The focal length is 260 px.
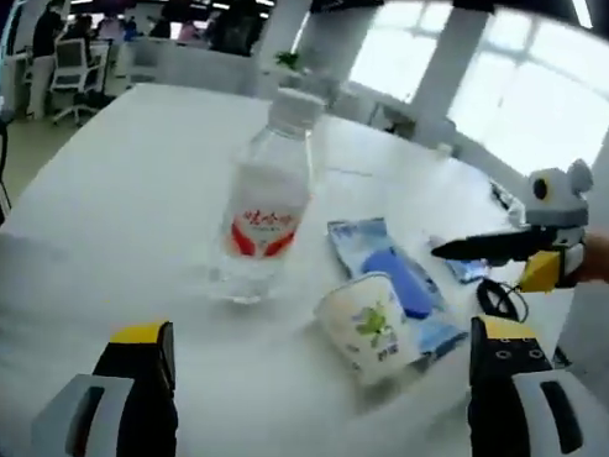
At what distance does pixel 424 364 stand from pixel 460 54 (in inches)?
130.28

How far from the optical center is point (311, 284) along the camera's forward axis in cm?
26.8

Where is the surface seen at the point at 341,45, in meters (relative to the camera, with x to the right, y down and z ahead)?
(0.661, -3.362, 3.932)

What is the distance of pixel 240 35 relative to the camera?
1.984 m

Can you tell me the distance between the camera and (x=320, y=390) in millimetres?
177

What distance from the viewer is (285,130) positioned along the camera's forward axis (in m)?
0.145

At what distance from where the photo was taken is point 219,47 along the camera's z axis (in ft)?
6.549

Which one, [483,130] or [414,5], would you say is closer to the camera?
[483,130]

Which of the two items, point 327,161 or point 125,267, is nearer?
point 125,267

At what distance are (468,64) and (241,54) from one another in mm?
2475

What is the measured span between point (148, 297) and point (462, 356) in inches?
12.95

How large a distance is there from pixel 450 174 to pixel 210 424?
1.179m

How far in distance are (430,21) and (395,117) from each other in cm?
159.4

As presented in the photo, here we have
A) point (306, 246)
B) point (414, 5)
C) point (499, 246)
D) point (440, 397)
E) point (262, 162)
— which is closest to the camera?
point (262, 162)

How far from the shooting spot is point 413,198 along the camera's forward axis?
1.903 ft

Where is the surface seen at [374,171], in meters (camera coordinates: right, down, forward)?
(0.181, -0.146, 0.645)

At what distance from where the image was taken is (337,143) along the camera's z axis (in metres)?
0.740

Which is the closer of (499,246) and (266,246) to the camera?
(266,246)

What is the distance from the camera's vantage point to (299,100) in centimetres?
13.5

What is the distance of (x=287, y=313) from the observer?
230 mm

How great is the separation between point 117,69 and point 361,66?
383.8cm

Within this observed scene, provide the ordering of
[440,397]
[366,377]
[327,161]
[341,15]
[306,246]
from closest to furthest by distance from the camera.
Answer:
[366,377], [440,397], [306,246], [327,161], [341,15]

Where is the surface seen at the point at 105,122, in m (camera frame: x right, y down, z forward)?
(-0.427, -0.214, 0.403)
